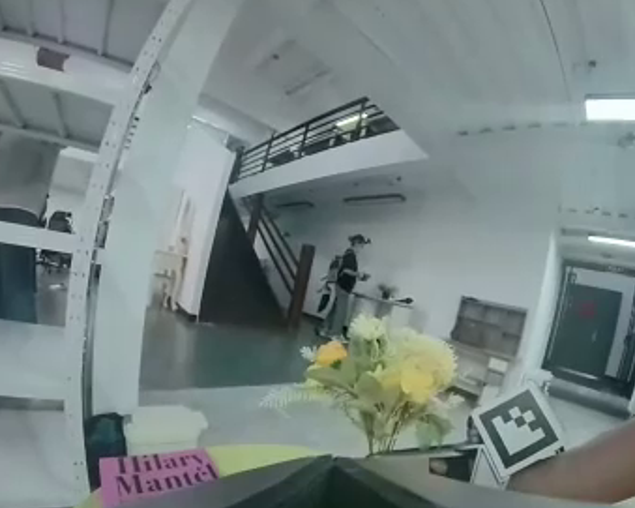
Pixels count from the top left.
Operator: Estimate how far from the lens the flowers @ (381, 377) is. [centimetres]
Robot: 26.6 cm
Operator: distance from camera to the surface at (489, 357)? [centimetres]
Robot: 286.0 cm
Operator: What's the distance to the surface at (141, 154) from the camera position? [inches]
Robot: 45.0 in
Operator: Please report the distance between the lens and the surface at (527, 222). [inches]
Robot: 124.3 in
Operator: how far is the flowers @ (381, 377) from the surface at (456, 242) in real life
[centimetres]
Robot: 400.1 cm
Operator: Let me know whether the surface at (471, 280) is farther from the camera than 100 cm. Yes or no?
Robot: yes
